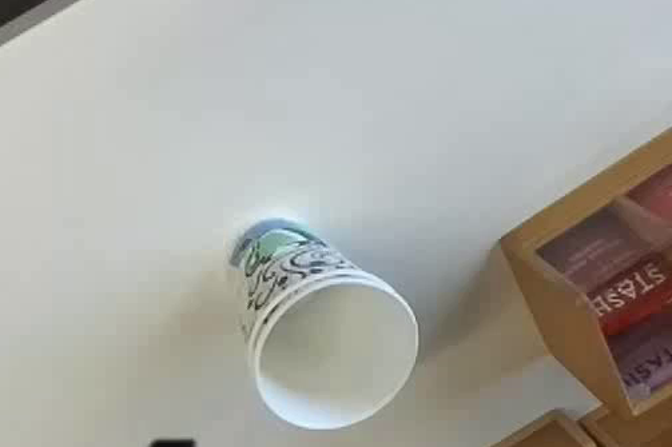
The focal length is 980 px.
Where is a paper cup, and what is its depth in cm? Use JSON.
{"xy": [327, 324], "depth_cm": 50.4}
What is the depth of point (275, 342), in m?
0.498
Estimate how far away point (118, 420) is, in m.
0.626
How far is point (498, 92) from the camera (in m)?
0.583
